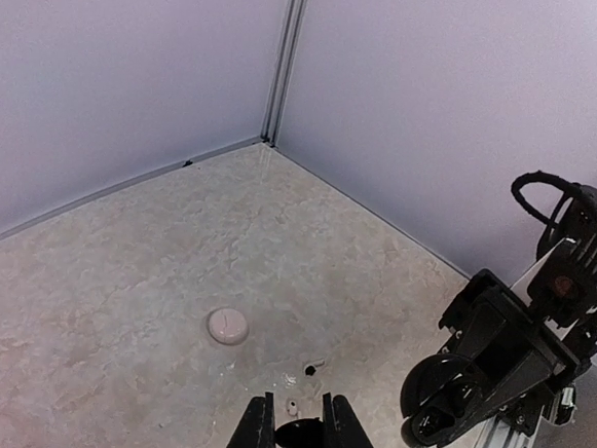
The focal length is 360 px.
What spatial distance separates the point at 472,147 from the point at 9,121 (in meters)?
0.789

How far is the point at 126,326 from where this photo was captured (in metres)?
0.417

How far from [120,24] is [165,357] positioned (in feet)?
1.663

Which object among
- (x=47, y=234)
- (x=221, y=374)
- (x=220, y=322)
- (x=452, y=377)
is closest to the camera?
(x=452, y=377)

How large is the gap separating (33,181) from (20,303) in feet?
0.737

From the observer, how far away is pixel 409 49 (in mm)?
620

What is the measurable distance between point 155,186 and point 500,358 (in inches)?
24.57

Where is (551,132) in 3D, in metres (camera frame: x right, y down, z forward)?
(0.431, -0.159, 0.503)

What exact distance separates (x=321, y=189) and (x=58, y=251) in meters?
0.514

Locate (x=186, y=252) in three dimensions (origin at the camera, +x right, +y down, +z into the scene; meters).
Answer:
(-0.172, 0.043, 0.539)

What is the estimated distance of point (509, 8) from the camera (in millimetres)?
467

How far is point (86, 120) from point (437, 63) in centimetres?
63.2

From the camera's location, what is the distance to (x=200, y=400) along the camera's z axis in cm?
36.8

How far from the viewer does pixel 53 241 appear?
19.18 inches

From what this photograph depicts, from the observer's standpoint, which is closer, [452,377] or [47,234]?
[452,377]

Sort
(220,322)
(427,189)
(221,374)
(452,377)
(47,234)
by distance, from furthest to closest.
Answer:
(427,189), (47,234), (220,322), (221,374), (452,377)

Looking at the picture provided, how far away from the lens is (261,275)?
536 millimetres

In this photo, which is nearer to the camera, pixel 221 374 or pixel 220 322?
pixel 221 374

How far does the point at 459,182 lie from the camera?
25.87 inches

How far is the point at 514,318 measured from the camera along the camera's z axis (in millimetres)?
193

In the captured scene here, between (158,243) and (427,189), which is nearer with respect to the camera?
(158,243)

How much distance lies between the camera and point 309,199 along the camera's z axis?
2.352 ft

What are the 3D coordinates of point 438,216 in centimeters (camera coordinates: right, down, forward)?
(28.8, -1.7, 71.4)
